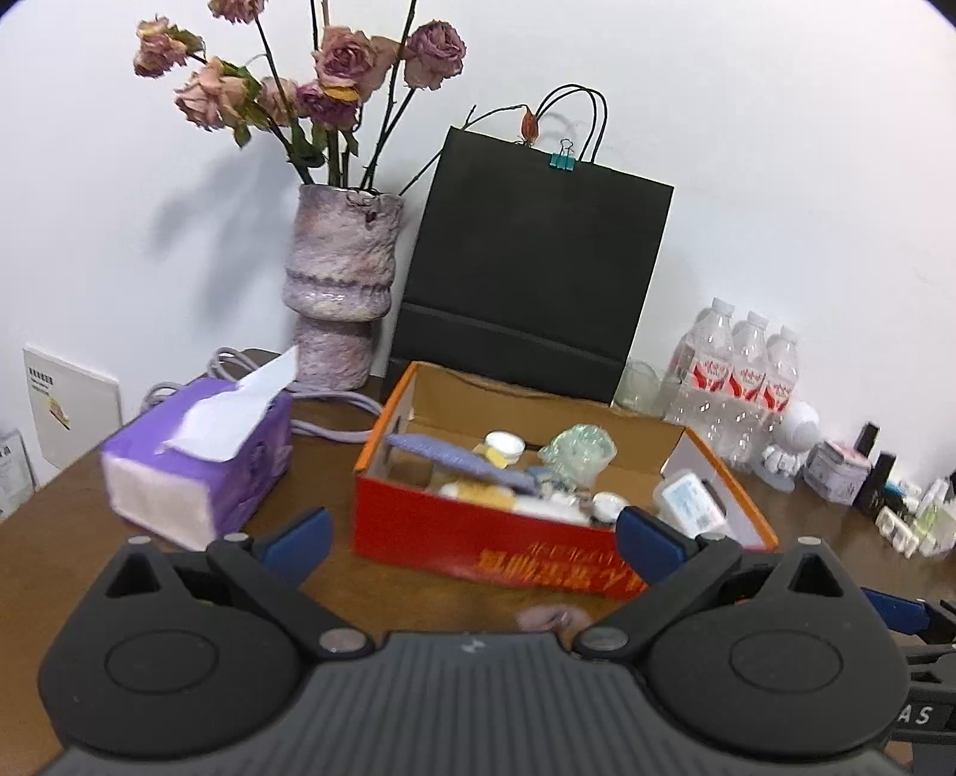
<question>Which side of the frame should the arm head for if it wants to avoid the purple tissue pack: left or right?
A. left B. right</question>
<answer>B</answer>
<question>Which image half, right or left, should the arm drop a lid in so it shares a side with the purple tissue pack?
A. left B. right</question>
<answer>A</answer>
